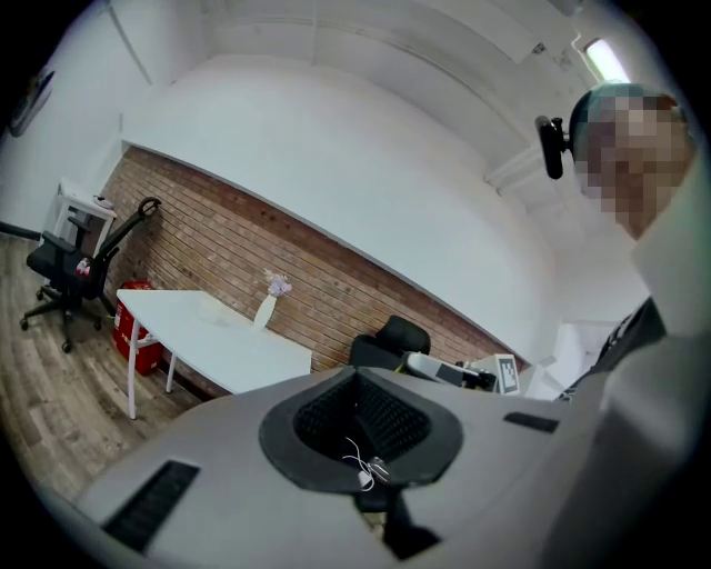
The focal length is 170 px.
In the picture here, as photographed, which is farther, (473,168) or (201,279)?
(473,168)

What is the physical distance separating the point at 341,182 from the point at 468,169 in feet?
4.242

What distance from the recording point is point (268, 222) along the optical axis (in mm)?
997

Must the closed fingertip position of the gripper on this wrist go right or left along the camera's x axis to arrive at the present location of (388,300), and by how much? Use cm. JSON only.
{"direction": "right", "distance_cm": 21.6}

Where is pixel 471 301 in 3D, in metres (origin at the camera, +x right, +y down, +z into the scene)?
(0.917, 0.138, 1.182)

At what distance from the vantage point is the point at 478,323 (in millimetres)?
1196

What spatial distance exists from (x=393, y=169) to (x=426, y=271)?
77.1 cm

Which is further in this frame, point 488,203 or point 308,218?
point 488,203

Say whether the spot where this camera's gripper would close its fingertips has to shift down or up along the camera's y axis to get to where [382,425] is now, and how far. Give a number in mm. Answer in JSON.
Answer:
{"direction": "down", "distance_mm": 24}

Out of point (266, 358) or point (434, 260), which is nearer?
point (266, 358)

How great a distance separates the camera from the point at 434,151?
45.82 inches

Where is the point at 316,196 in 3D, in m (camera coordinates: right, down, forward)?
(-0.242, -0.532, 0.927)

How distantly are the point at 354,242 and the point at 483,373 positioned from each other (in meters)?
0.892

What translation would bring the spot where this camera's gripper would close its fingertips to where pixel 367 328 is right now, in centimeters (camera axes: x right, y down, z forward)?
(6.5, 24.6, 100.7)

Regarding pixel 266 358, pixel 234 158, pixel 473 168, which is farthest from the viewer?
pixel 473 168

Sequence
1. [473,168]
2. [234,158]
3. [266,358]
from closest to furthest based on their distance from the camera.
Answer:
1. [266,358]
2. [234,158]
3. [473,168]

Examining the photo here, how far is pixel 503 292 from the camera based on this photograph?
51.04 inches

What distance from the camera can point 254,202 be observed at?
97.7 cm

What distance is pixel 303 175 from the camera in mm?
912

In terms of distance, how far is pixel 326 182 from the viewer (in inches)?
37.13

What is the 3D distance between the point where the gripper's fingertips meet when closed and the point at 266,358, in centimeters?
70.2

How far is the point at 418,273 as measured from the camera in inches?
42.06

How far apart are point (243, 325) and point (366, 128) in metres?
1.617

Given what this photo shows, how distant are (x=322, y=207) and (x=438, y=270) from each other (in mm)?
872

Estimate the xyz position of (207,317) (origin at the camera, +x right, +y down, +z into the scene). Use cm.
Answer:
(-70.8, 15.6, 63.6)

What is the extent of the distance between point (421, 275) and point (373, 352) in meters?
0.591

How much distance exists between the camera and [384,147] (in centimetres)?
105.1
